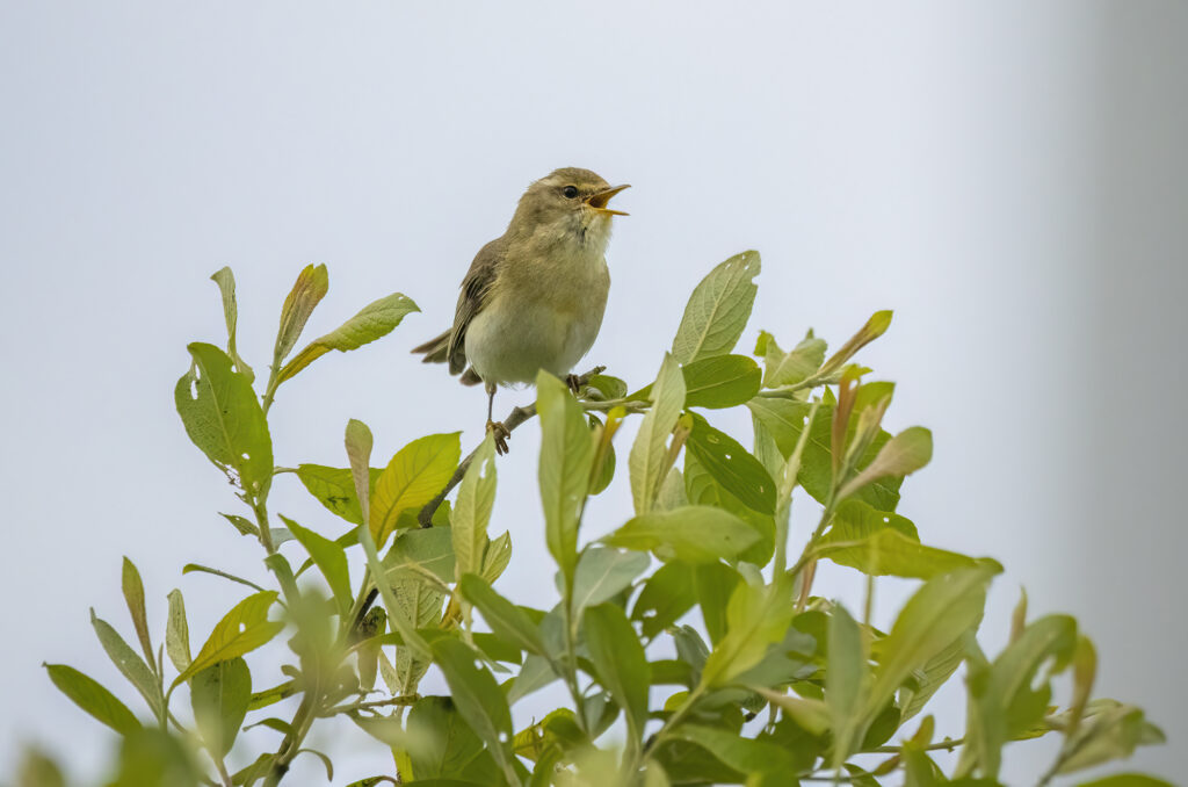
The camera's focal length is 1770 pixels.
[INFO] the leaf with holes located at (x=225, y=417) depth (from camera): 0.558m
[INFO] the green leaf located at (x=562, y=468) distance from viewpoint: 0.488m
[INFO] camera-to-point at (x=608, y=622) distance: 0.491m
[INFO] real distance the green leaf located at (x=562, y=468) to the point at (x=608, y=622): 0.045m
